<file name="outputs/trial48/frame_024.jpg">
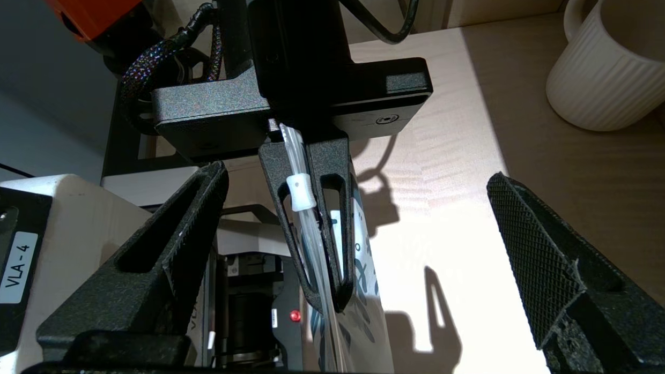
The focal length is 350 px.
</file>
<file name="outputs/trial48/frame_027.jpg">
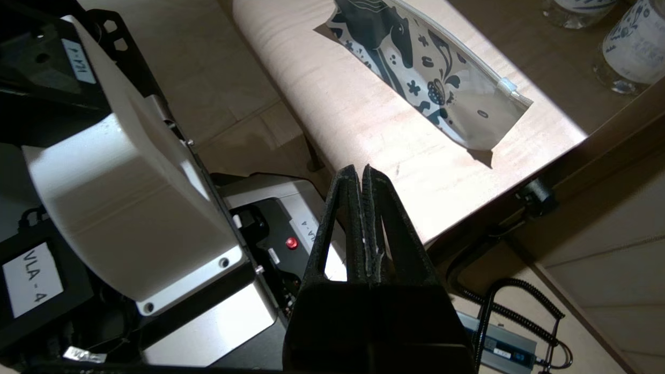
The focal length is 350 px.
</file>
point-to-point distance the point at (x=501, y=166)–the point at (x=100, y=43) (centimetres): 58.9
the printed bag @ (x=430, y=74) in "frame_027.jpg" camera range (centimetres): 31.3
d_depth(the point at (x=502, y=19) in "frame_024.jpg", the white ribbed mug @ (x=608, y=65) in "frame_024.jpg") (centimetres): 12.3
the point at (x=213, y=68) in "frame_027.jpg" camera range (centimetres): 139.7
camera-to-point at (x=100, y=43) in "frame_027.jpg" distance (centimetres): 52.7
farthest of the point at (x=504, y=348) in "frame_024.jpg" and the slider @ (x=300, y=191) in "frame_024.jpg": point at (x=504, y=348) in "frame_024.jpg"
